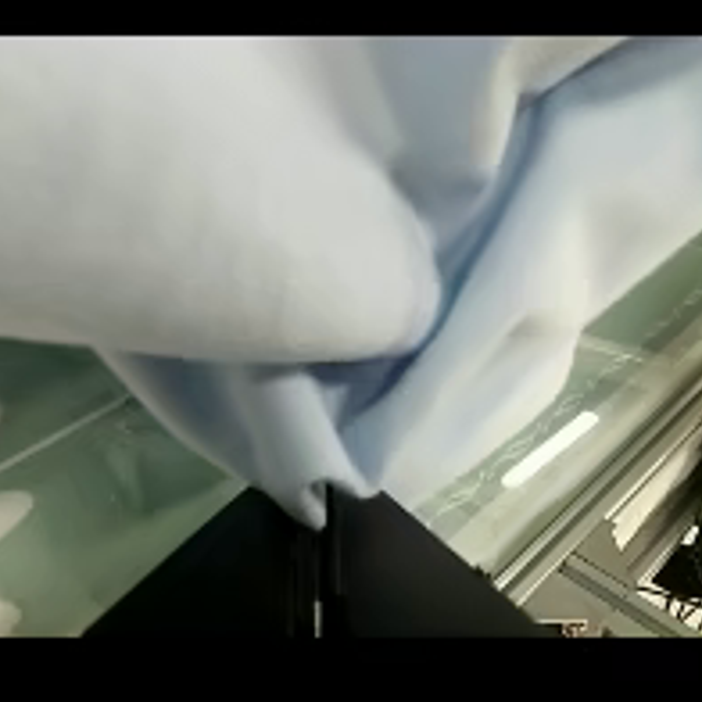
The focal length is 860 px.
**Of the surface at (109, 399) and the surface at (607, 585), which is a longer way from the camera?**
The surface at (607, 585).

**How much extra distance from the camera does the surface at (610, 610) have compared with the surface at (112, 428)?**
7.5 inches.

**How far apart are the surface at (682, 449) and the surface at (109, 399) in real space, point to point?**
14.7 inches.

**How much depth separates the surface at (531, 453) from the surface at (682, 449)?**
5.1 inches.

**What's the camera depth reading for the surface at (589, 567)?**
14.1 inches.

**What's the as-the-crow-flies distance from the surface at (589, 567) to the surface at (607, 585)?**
0.4 inches.

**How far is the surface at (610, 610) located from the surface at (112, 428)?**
10.0 inches.

